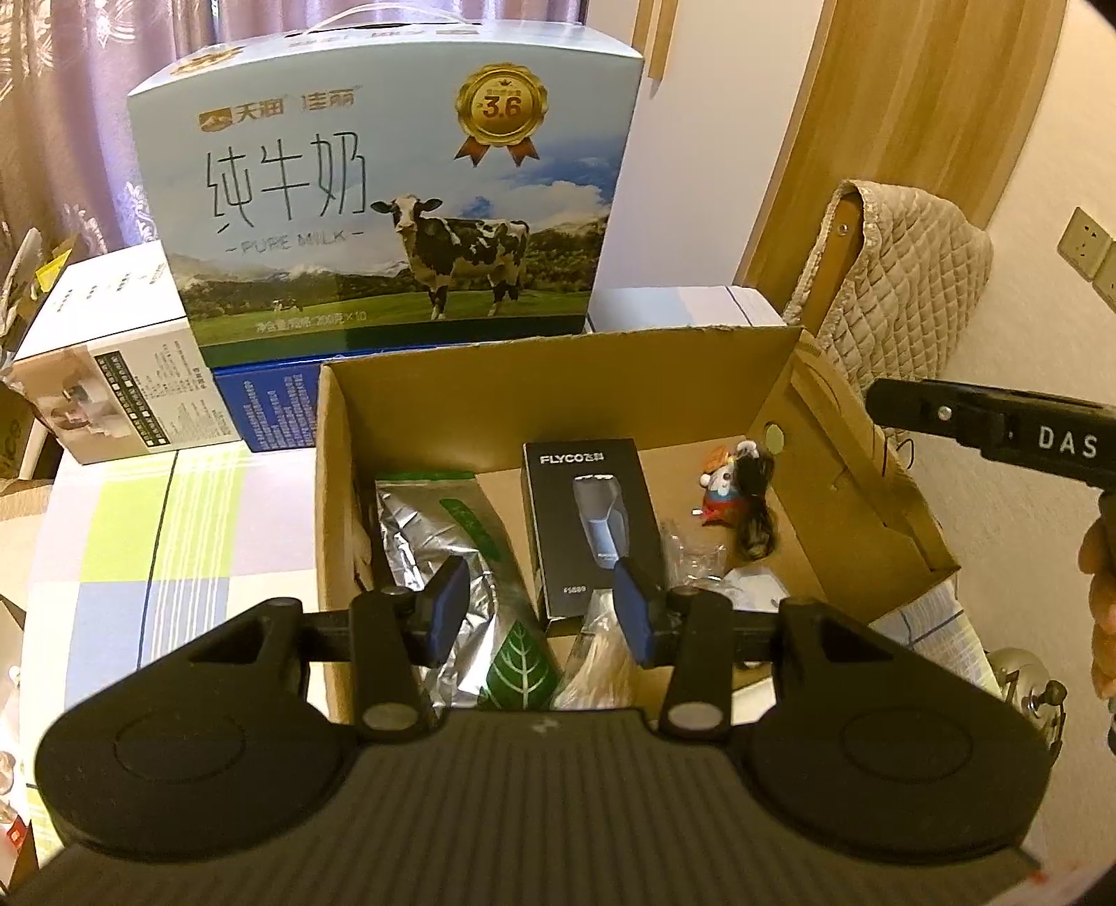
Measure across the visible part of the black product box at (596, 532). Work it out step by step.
Physical span: about 8.2 cm
Opposite edges: (530, 541), (657, 524)
Span in pixels = sqrt((657 - 530)^2 + (541 - 524)^2) = 128 px
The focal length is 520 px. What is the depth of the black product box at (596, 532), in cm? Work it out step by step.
Distance = focal length * physical span / span in pixels = 520 * 8.2 / 128 = 33.3 cm
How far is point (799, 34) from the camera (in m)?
0.381
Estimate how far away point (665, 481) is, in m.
0.404
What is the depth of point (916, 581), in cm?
25.8
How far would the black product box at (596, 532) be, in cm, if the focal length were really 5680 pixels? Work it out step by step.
Distance = focal length * physical span / span in pixels = 5680 * 8.2 / 128 = 363.9 cm
